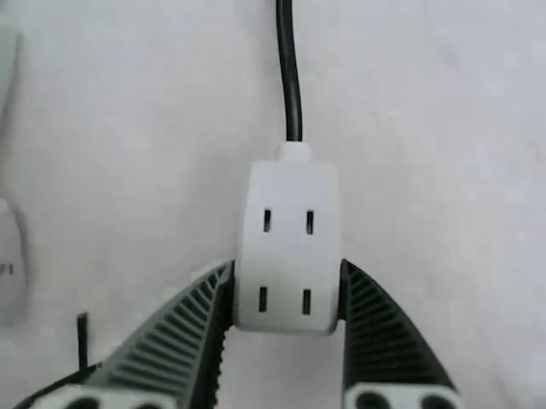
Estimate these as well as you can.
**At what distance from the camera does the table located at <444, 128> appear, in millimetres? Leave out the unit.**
137

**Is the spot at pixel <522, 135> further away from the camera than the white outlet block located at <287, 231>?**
Yes.

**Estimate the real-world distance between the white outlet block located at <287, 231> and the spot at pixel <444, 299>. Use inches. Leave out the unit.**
3.5

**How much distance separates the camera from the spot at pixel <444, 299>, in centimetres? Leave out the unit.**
16.2

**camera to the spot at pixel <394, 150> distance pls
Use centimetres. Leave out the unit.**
14.1

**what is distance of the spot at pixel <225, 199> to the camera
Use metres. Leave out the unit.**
0.148

